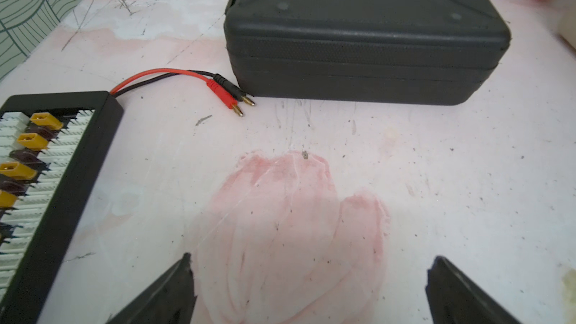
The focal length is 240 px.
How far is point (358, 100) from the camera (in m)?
0.19
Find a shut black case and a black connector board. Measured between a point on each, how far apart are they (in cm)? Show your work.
Shut black case: pixel (363, 37), depth: about 14.9 cm
Black connector board: pixel (28, 187), depth: about 13.4 cm
Gap across the image: about 20.7 cm
Depth gap = 14.9 - 13.4 = 1.5 cm
Total distance = sqrt(gap across the image^2 + depth gap^2) = sqrt(20.7^2 + 1.5^2) = 20.8 cm
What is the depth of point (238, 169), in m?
0.16
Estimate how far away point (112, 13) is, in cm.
25.2
